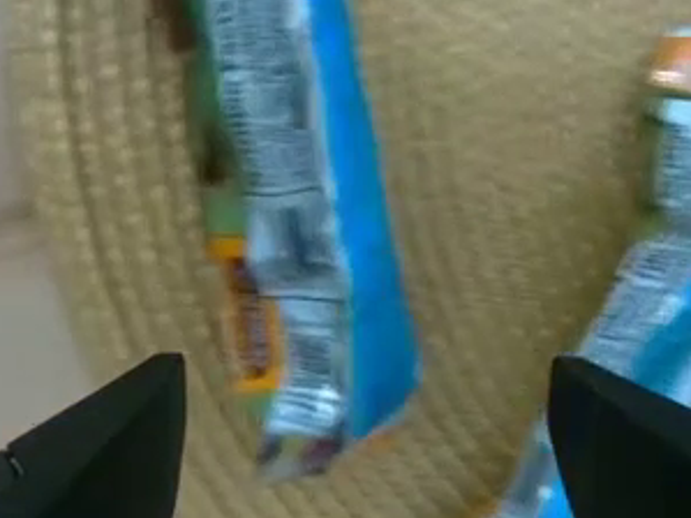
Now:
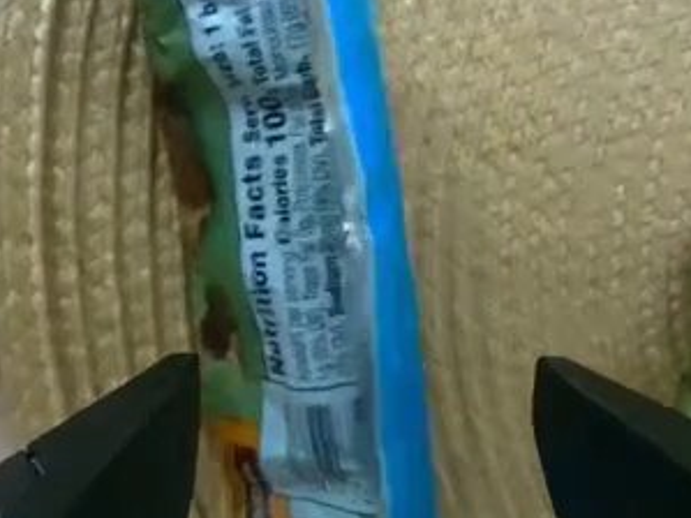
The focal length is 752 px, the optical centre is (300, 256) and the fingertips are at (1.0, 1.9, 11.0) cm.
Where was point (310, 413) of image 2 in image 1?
[284, 215]
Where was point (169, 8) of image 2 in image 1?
out of view
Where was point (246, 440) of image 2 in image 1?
[237, 252]
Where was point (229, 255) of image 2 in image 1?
[212, 89]
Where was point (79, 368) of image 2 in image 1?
[101, 206]
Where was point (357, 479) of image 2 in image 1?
[326, 271]
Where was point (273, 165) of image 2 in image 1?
[239, 6]
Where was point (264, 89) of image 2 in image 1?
out of view
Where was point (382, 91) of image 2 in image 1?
out of view
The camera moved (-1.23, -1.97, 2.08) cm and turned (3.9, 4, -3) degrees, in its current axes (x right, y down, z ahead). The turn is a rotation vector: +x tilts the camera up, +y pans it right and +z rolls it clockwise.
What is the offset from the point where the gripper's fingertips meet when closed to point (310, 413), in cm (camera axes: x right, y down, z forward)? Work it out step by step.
Same point in image 1: (284, 215)
Lens distortion: small
With the camera's turn undone = (284, 215) rotated by (-3.9, -4, 3) degrees = (232, 264)
Parallax in y = 264 − 413 = -149 px
Pixels from centre = 264 − 256 = 8 px
Depth = (focal length × move down − pixels from centre × move ahead) / parallax = (752 × (-1.97) − 8 × 2.08) / (-149) = (-1481.44 − 16.64) / (-149) = -1498.08 / (-149) = 10.1 cm
Right of the camera = (x − centre x) × depth / focal length = (310 − 300) × 10.1 / 752 = 0.1 cm
Down from the camera = (y − centre y) × depth / focal length = (413 − 256) × 10.1 / 752 = 2.1 cm
Offset = (right, down, depth) − fingertips = (0.1, 2.1, 10.1) − (1.0, 1.9, 11.0) = (-0.9, 0.2, -0.9) cm
Is that point where the fingertips would close? yes
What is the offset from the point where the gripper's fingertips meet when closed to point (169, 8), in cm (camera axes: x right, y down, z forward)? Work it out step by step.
Same point in image 1: out of view, so can't triangulate
Depth by eye ≈ 9.2 cm
Right of the camera = (x − centre x) × depth / focal length = (169 − 300) × 9.2 / 752 = -1.6 cm
Down from the camera = (y − centre y) × depth / focal length = (8 − 256) × 9.2 / 752 = -3.0 cm
Offset = (right, down, depth) − fingertips = (-1.6, -3.0, 9.2) − (1.0, 1.9, 11.0) = (-2.6, -4.9, -1.8) cm
Is that point where the fingertips would close? no
